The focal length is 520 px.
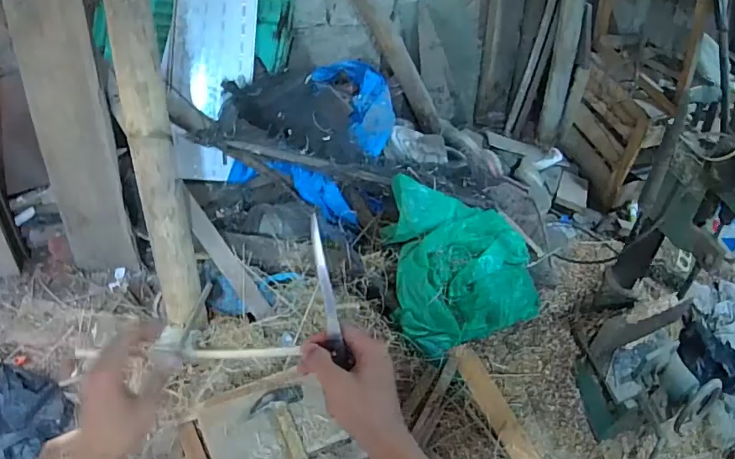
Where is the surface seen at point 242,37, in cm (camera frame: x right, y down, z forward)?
(-29.3, -48.8, 121.8)

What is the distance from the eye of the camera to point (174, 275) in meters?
0.94

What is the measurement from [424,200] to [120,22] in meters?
0.68

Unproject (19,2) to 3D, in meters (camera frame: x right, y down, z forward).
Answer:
(-0.631, -0.456, 0.755)

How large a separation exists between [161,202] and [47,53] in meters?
0.39

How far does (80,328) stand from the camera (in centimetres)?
100.3

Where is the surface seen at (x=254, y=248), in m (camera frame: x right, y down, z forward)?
(-0.240, 0.041, 1.085)

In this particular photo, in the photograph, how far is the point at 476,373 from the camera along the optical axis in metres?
0.97

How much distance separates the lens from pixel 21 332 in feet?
3.13

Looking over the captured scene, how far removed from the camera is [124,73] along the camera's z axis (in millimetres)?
790

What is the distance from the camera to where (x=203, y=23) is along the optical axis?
118.5 cm

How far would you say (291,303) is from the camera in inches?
39.86

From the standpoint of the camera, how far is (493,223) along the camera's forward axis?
109.7 centimetres

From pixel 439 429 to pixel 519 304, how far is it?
0.30 meters

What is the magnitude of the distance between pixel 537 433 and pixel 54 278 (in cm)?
114.6

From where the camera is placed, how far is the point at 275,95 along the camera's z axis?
1.16m
